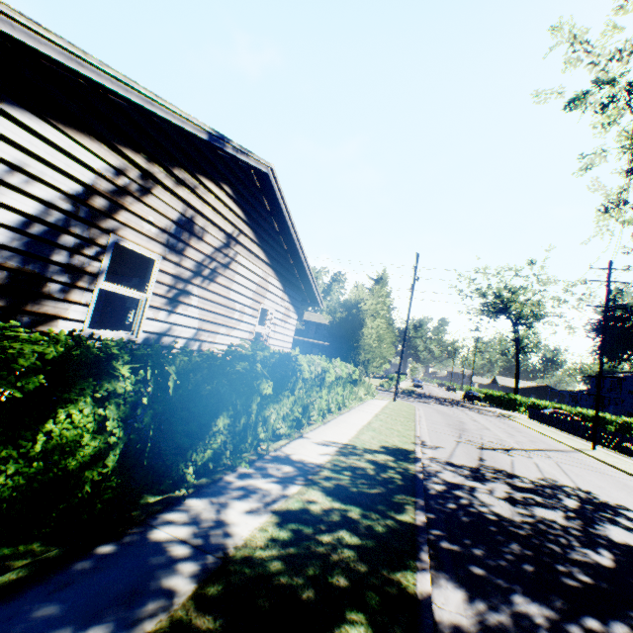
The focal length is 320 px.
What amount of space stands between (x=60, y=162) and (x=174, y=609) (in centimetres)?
511

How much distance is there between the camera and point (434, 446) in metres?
11.5

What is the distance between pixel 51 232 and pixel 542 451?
774 inches

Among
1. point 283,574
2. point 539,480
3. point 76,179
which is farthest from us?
point 539,480

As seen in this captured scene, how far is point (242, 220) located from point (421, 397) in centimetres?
3530

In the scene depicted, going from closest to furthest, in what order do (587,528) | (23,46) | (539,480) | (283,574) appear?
(283,574) → (23,46) → (587,528) → (539,480)

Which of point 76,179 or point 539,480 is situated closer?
point 76,179

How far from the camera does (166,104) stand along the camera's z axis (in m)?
4.73

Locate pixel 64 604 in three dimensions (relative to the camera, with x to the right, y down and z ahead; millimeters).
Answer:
(-1968, 2254, 2475)

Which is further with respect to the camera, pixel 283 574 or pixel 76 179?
pixel 76 179

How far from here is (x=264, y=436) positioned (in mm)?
7246

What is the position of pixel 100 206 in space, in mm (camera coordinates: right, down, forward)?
(-3169, -1617, 4641)

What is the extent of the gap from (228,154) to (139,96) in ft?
8.89

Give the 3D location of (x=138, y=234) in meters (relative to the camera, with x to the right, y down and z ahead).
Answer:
(-2.98, -1.37, 5.31)

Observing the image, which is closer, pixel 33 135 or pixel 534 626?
pixel 534 626

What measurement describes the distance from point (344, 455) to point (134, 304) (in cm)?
1225

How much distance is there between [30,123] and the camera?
12.2ft

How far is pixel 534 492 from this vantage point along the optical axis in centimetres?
832

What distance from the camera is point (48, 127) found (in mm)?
3908

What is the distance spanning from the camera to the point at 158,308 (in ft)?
19.5

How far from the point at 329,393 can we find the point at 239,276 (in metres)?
5.77

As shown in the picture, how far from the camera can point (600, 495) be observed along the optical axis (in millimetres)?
9359

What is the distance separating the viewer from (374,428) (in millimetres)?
11984
